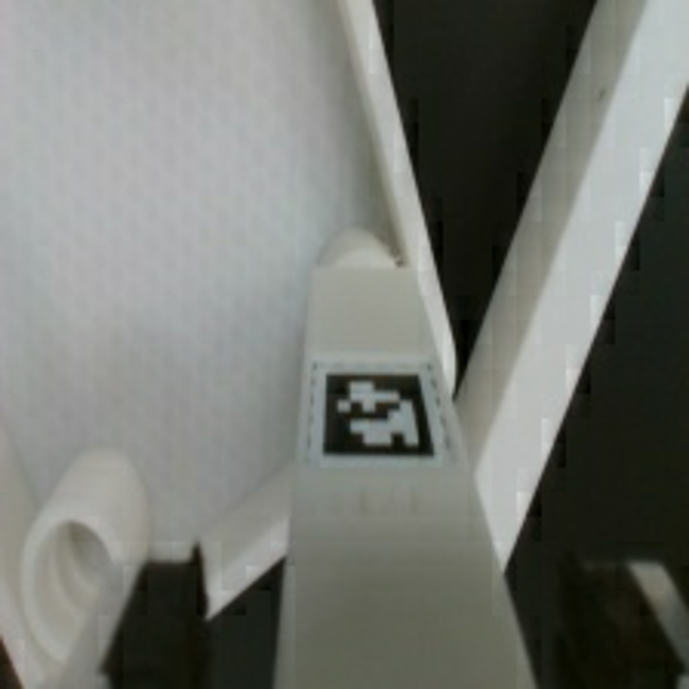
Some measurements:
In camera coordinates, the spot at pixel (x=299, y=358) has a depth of 17.7 cm.
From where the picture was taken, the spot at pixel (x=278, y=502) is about 17.5 cm away.
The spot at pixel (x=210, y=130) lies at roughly 16.2 cm from the camera.
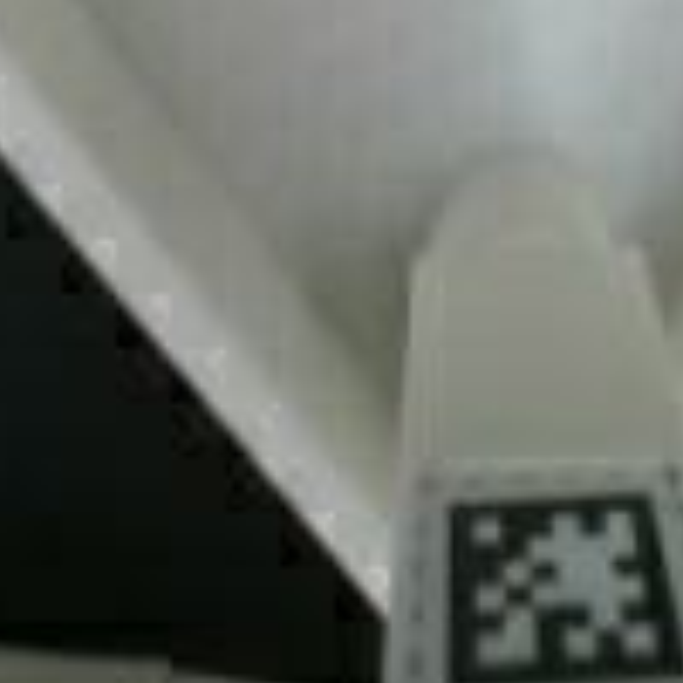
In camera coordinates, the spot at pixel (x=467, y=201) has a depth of 16.4 cm.
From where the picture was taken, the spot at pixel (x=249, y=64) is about 17.0 cm away.
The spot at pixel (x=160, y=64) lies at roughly 17.1 cm from the camera.
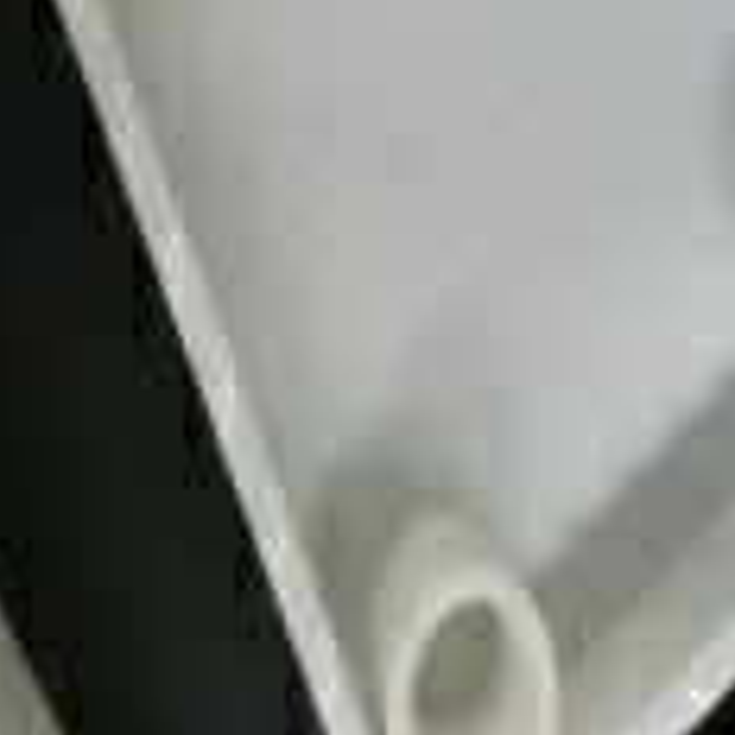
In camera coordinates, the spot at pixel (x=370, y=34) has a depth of 20.3 cm.
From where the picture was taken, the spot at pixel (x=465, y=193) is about 20.9 cm away.
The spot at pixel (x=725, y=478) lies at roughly 22.1 cm from the camera.
